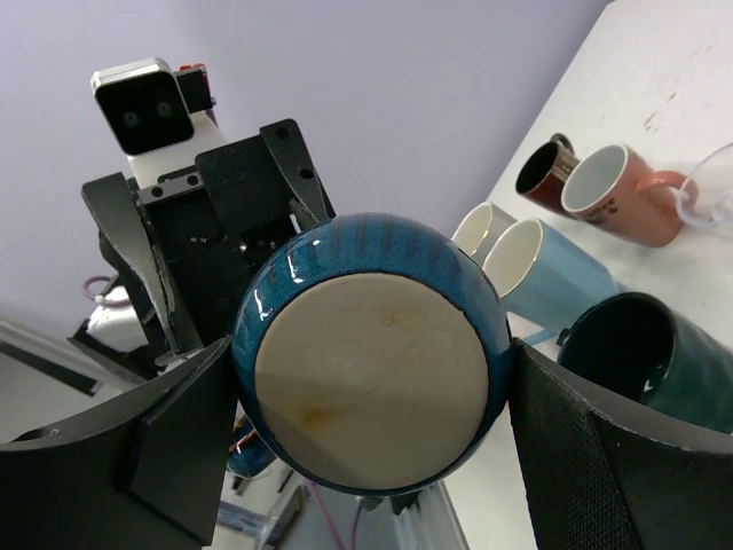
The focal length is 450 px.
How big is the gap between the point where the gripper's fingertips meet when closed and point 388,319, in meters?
0.041

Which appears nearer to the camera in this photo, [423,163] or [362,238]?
[362,238]

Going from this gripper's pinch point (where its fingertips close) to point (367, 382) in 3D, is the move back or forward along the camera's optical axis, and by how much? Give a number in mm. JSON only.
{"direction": "back", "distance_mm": 36}

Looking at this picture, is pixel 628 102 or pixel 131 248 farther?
pixel 628 102

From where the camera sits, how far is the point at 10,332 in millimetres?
804

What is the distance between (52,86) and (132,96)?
2.083 feet

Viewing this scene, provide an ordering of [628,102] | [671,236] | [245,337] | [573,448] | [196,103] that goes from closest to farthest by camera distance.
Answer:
1. [573,448]
2. [245,337]
3. [196,103]
4. [671,236]
5. [628,102]

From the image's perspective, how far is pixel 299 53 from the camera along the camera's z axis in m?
0.733

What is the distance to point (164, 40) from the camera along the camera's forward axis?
0.700 m

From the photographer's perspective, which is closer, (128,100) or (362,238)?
(362,238)

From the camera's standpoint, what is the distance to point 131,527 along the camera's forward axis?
77 mm

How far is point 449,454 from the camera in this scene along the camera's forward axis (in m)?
0.119

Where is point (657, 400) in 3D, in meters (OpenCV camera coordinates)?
(0.154, 0.064, 0.243)

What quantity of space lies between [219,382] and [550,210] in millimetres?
457

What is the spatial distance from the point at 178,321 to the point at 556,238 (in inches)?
11.60

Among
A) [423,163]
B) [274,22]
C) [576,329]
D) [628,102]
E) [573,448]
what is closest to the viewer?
[573,448]

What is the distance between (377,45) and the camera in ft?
2.442

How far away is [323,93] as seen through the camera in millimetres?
757

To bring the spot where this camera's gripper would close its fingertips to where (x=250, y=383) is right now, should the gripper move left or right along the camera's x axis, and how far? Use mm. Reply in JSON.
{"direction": "left", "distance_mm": 31}

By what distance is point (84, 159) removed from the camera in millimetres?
736

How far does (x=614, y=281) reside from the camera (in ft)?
1.296

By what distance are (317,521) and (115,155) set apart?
2.342 feet

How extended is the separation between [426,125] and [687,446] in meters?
0.793

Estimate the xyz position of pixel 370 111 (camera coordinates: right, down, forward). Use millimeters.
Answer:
(-9, -294, 777)

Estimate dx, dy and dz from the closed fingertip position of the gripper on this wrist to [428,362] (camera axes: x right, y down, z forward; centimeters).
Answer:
(1.5, 0.2, -3.7)

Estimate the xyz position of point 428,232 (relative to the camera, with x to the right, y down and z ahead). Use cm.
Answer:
(1.4, -1.3, 11.9)

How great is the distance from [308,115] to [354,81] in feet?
0.312
